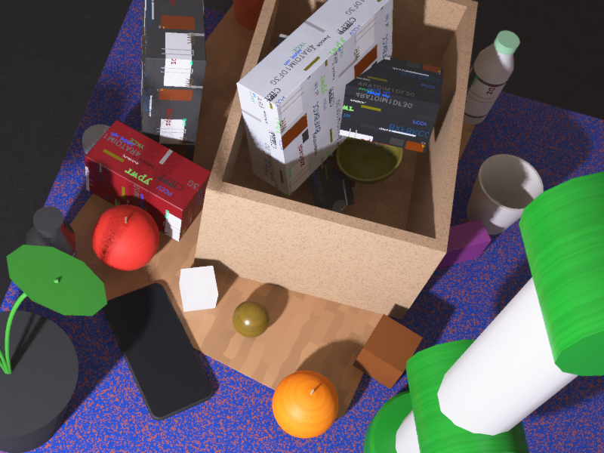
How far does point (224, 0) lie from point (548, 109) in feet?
3.525

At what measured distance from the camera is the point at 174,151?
3.598ft

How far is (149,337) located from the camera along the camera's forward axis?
3.259ft

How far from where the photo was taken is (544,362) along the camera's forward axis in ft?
2.182

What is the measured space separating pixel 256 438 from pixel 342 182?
0.332 metres

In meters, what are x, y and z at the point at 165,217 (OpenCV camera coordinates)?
(-0.160, -0.010, 1.040)

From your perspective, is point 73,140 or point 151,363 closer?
point 151,363

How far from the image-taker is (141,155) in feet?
3.397

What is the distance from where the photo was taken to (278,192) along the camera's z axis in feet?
3.701

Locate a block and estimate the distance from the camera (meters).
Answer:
(465, 242), 1.092 meters

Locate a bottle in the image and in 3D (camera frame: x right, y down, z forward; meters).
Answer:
[489, 76], at (0.247, -0.197, 1.163)

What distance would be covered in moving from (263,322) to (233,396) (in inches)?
3.51

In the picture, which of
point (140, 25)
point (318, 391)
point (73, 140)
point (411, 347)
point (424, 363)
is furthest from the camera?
point (140, 25)

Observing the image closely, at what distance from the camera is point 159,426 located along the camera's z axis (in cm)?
95.5

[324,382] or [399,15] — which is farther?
[399,15]

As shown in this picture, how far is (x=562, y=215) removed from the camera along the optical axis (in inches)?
23.64

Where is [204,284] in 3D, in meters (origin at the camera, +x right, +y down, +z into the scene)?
(-0.111, 0.066, 1.007)

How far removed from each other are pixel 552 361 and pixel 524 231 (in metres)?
0.102

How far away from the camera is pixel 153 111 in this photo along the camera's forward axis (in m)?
1.024
